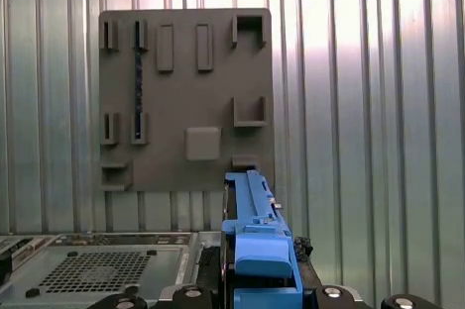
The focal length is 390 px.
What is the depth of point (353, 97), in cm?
47.4
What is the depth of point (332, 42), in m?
0.475
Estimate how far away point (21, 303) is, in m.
0.303
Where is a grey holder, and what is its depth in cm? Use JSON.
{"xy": [186, 88], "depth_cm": 46.3}
